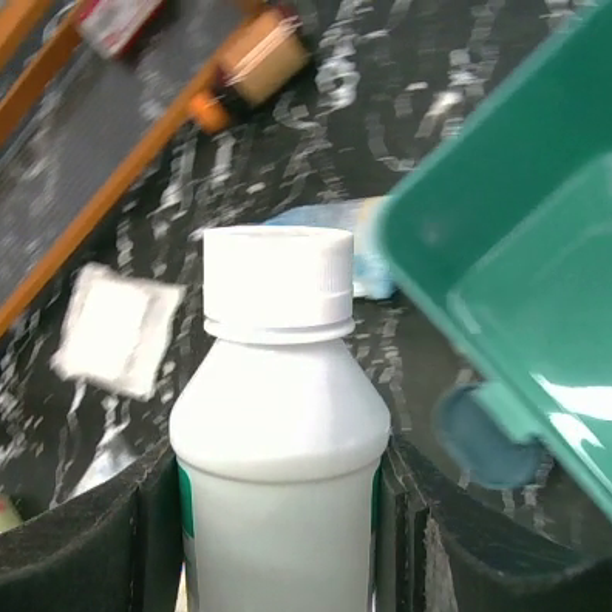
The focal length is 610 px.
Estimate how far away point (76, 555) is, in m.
0.074
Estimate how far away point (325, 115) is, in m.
0.445
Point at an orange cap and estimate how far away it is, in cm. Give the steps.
Pixel: (207, 108)
Endpoints: (193, 96), (222, 128)
Size in pixels = √((222 - 193)² + (128 - 96)²) = 43 px
Actual size ≈ 3.0 cm
Distance = focal length · actual size / size in pixels = 610 · 3.0 / 43 = 42.6 cm
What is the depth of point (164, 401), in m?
0.467
